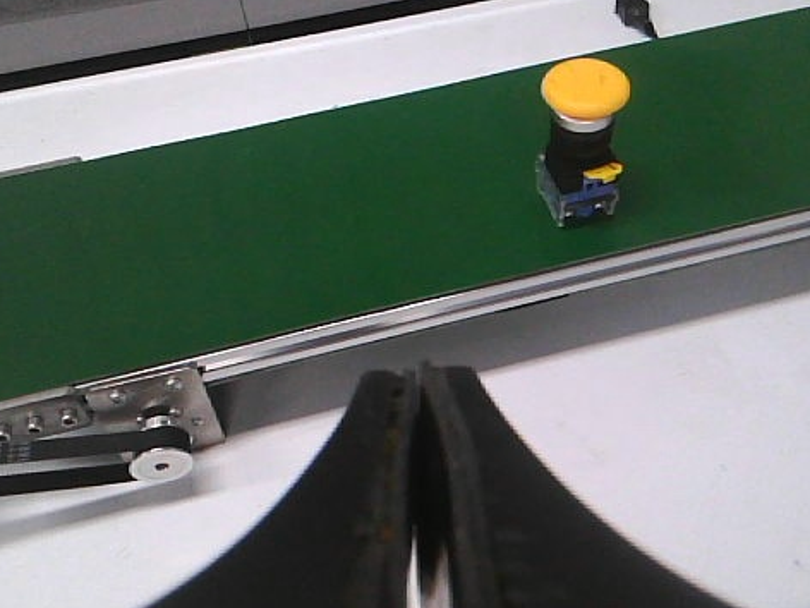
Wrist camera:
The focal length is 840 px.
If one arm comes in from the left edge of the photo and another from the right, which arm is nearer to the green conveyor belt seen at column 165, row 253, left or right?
left
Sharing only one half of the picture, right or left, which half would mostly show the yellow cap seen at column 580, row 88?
right
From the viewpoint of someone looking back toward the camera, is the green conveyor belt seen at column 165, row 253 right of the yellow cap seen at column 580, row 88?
yes
